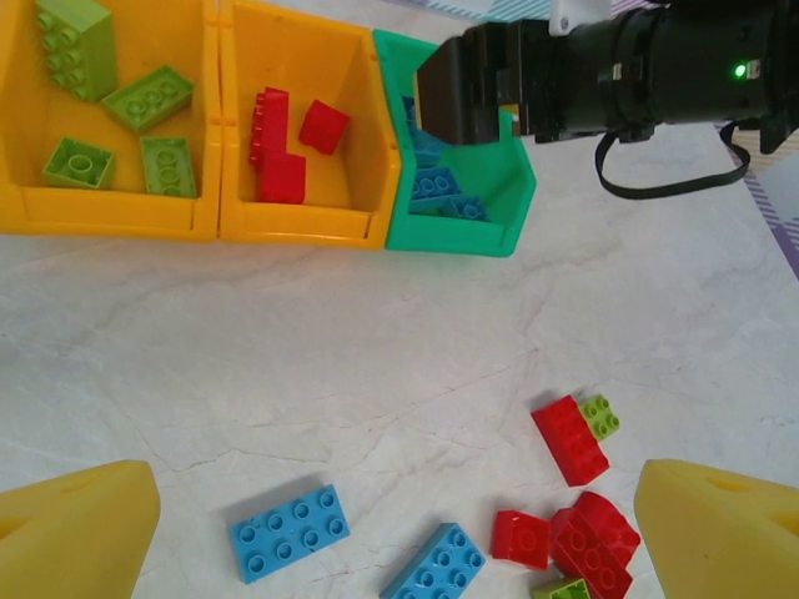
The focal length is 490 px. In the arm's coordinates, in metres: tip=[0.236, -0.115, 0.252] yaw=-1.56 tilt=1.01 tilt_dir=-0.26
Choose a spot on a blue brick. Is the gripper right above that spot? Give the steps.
Blue brick: at (306, 524)
Going straight down, the gripper lands at: (240, 539)
Offset right in the image: about 0.036 m
Offset up in the image: about 0.008 m
Image right, in the arm's axes = (cos(yaw), sin(yaw)) = (cos(-1.56), sin(-1.56)) = (0.011, -1.000)
Image up, in the arm's axes = (-sin(yaw), cos(yaw)) = (1.000, 0.011)
Move = offset right * image right + offset up * image up = 0.036 * (0.011, -1.000) + 0.008 * (1.000, 0.011) = (0.008, -0.036) m
Goal = tip + move = (0.236, -0.115) + (0.008, -0.036) = (0.244, -0.151) m
Distance to move = sqrt(0.008^2 + (-0.036)^2) = 0.037 m
Lined up (within 0.02 m)? 0.037 >= 0.02, so no
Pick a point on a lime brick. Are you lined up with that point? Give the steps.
Lime brick: at (79, 44)
Going straight down, the gripper lands at: (240, 539)
Offset right in the image: about -0.149 m
Offset up in the image: about 0.284 m
Image right, in the arm's axes = (cos(yaw), sin(yaw)) = (cos(-1.56), sin(-1.56)) = (0.011, -1.000)
Image up, in the arm's axes = (-sin(yaw), cos(yaw)) = (1.000, 0.011)
Move = offset right * image right + offset up * image up = -0.149 * (0.011, -1.000) + 0.284 * (1.000, 0.011) = (0.282, 0.152) m
Goal = tip + move = (0.236, -0.115) + (0.282, 0.152) = (0.518, 0.037) m
Distance to move = sqrt(0.282^2 + 0.152^2) = 0.320 m
Lined up (within 0.02 m)? 0.320 >= 0.02, so no
